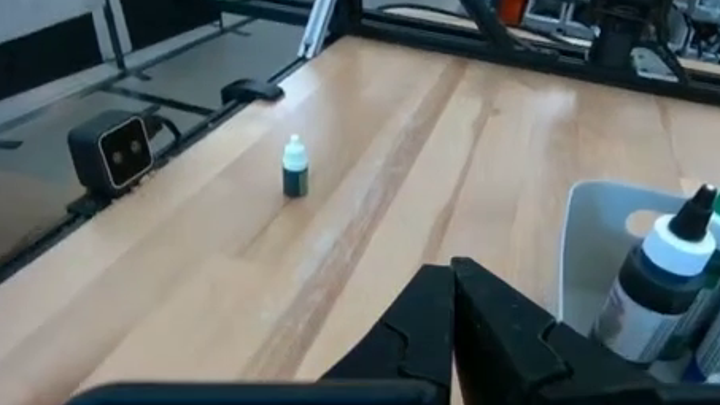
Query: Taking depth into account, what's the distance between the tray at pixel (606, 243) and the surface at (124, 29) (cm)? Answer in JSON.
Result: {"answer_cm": 274.4}
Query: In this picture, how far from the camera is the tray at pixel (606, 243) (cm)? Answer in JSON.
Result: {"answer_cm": 30.1}
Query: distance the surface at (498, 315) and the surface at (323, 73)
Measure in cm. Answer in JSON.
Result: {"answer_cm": 55.2}
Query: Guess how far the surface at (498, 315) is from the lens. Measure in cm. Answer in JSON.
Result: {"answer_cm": 7.7}
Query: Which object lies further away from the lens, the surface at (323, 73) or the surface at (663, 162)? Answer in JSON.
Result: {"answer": "surface at (323, 73)"}
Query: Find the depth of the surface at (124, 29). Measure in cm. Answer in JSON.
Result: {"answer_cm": 257.2}
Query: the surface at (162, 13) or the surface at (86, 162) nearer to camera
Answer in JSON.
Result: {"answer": "surface at (86, 162)"}
